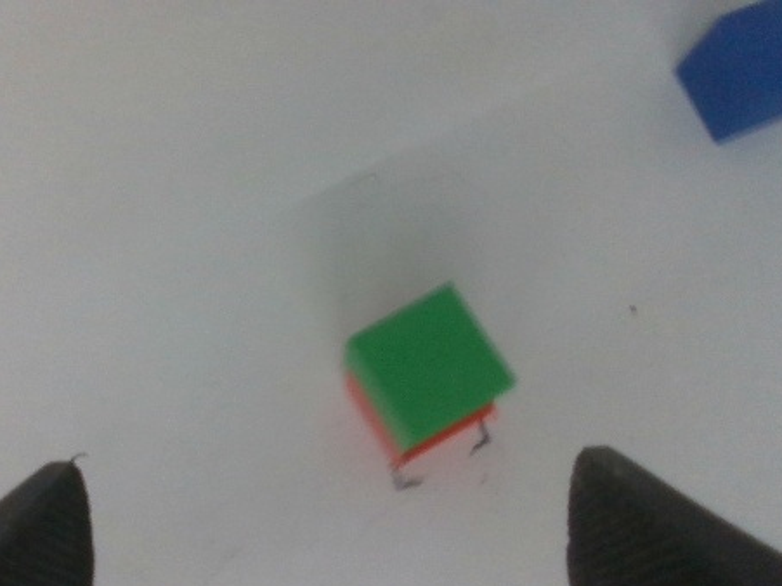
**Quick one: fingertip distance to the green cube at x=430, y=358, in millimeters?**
The separation between the fingertips and the green cube at x=430, y=358 measures 193 millimeters.

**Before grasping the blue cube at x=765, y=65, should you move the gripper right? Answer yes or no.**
Yes

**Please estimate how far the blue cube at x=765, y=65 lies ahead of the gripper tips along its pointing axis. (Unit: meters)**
In the gripper's forward direction, the gap from the tips to the blue cube at x=765, y=65 measures 0.305 meters.

